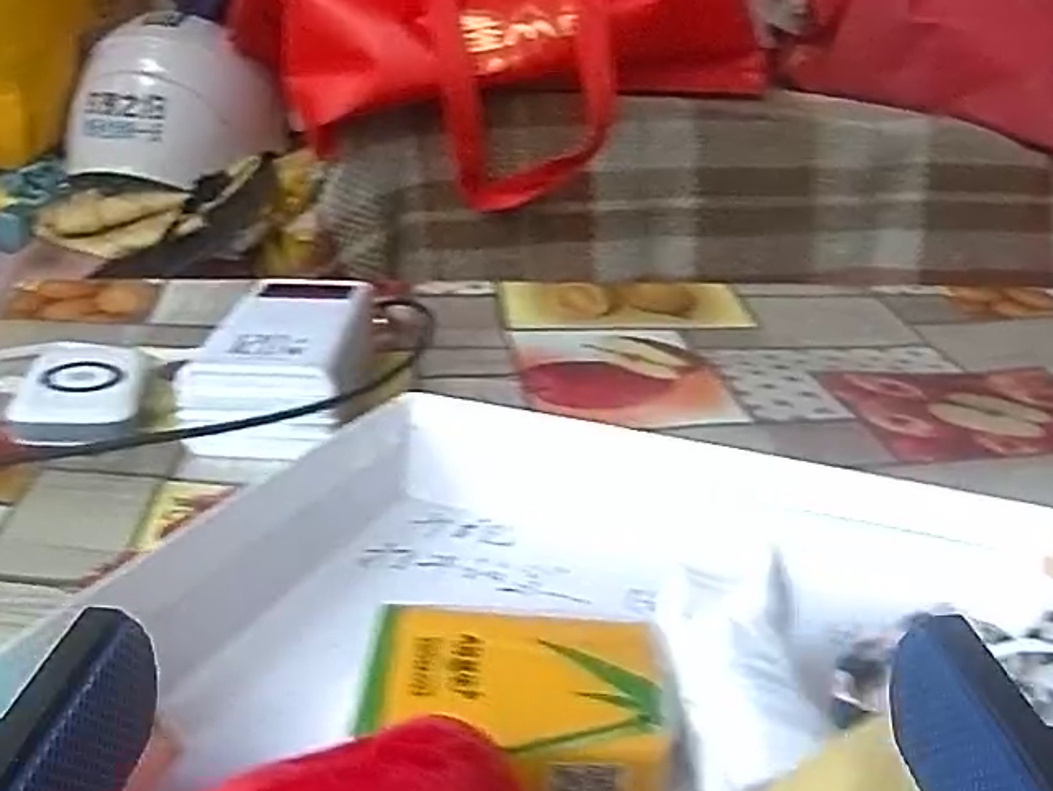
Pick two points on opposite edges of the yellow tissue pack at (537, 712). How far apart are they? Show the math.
True size ≈ 7.4 cm
Endpoints: (358, 700), (672, 722)
Size in pixels = √((672 − 358)² + (722 − 700)²) = 315 px
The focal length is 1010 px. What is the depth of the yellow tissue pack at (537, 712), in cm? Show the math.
Distance = focal length × true size / size in pixels = 1010 × 7.4 / 315 = 23.7 cm
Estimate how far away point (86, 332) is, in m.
0.548
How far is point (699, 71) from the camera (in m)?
0.802
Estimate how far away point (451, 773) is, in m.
0.156
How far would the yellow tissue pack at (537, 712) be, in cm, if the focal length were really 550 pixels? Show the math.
Distance = focal length × true size / size in pixels = 550 × 7.4 / 315 = 12.9 cm
